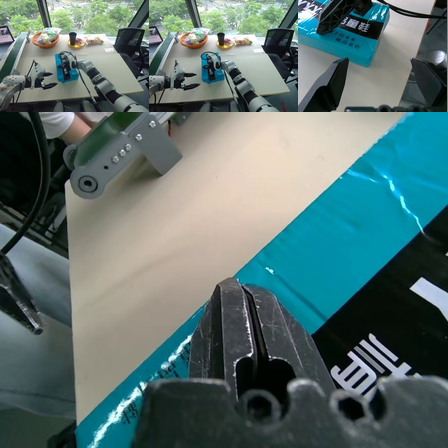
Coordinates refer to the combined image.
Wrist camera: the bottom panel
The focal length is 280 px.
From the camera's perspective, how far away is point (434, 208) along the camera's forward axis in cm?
11.0

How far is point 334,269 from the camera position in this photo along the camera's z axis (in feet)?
0.37

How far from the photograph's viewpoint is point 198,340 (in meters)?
0.07

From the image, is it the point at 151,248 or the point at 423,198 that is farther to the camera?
the point at 151,248

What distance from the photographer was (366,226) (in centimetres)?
11.7

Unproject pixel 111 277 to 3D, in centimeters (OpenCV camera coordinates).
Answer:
(-11.4, -0.1, 29.1)

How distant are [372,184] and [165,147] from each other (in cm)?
28.1

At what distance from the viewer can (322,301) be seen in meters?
0.11

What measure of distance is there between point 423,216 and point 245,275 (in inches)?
3.02

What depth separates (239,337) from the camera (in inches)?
2.57

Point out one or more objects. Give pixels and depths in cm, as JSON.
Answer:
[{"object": "blue lid", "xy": [364, 251], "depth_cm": 11.3}]

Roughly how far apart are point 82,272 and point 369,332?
32.3 centimetres

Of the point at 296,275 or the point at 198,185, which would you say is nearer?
the point at 296,275

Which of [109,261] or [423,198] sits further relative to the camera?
[109,261]

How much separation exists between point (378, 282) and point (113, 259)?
0.893 ft

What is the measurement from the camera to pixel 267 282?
0.12 m

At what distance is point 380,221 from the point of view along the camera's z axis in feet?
0.38

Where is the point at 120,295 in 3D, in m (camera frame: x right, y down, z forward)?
(-0.097, 0.016, 0.267)
